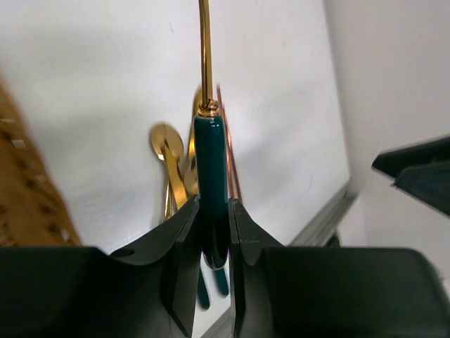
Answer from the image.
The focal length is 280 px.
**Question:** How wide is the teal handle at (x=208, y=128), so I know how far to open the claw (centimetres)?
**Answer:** 1.2

